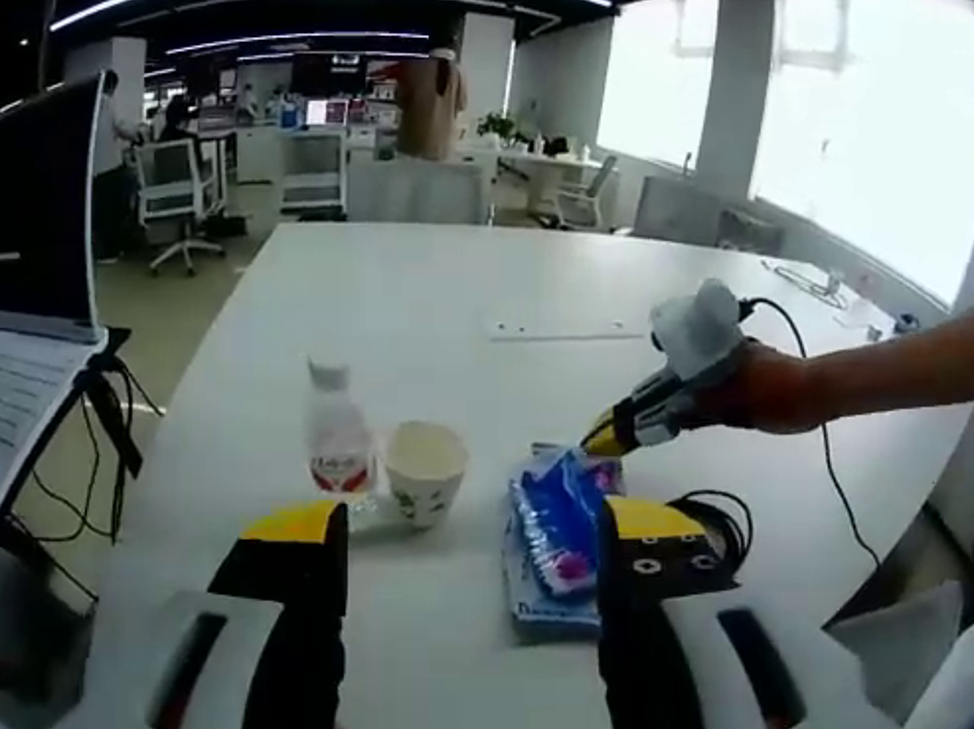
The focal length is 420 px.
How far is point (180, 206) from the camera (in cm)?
227.7
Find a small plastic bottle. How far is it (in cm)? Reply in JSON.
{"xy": [338, 439], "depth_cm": 27.5}
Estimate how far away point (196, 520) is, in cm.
29.8
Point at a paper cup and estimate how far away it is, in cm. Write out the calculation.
Pixel: (427, 455)
Opposite edges: (386, 459), (458, 488)
Apparent span = sqrt((458 - 386)^2 + (488 - 459)^2) = 78 px
Real span ≈ 6.2 cm
Depth = focal length * real span / apparent span = 420 * 6.2 / 78 = 33.4 cm
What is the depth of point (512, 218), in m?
4.157
